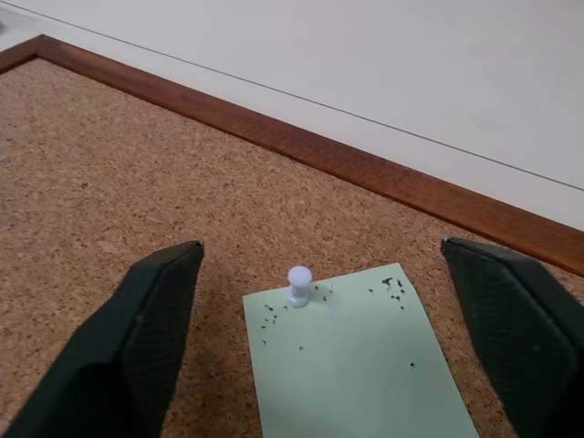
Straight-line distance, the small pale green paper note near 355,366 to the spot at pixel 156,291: 6 centimetres.
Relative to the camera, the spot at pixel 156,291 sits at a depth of 7 centimetres.
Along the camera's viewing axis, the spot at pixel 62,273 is 12 centimetres out.
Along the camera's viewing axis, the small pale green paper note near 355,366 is 10 centimetres out.
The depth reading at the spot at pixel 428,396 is 9 centimetres.
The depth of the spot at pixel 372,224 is 13 centimetres.
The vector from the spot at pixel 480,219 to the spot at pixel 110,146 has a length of 16 centimetres.
